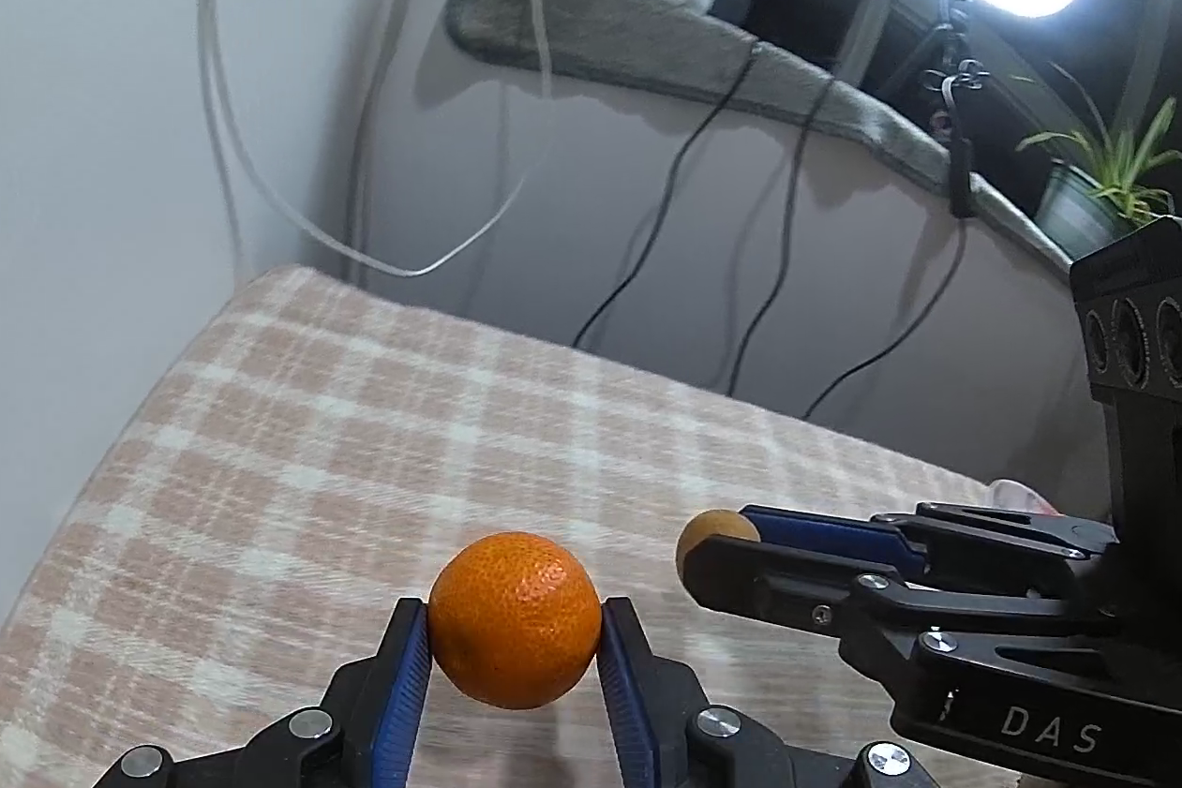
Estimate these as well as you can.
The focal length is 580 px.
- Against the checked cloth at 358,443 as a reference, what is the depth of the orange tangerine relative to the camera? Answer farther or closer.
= closer
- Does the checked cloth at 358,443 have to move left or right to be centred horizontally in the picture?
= right
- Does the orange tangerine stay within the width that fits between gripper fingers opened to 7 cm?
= yes
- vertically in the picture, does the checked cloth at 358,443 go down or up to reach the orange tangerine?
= down
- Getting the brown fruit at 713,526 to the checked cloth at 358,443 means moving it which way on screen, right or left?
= left
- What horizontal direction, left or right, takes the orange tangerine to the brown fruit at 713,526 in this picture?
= right
